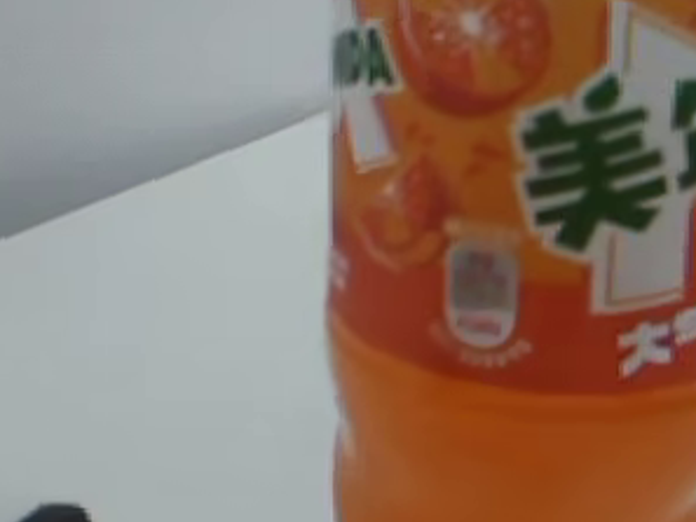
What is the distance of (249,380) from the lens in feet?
1.371

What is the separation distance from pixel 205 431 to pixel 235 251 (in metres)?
0.146

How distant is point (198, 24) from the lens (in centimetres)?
64.2

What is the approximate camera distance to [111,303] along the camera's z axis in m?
0.473

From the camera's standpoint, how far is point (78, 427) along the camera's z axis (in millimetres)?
389

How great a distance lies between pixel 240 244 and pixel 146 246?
0.134ft

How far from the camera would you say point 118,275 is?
0.496m

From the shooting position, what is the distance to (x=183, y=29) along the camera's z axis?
634 mm

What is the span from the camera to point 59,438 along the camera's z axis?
1.256 feet

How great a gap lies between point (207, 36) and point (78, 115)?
0.311 feet

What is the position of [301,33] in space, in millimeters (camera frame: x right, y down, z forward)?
(-28, -139, 711)

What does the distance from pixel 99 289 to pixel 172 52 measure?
0.194 metres

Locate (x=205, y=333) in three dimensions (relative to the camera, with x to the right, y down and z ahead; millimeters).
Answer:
(-54, 28, 450)

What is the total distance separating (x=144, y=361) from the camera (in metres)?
0.429

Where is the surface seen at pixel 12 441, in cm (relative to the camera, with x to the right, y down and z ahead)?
(-10.6, 5.7, 38.1)

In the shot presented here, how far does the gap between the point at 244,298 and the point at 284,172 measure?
0.501 ft

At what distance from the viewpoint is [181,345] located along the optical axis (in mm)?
442
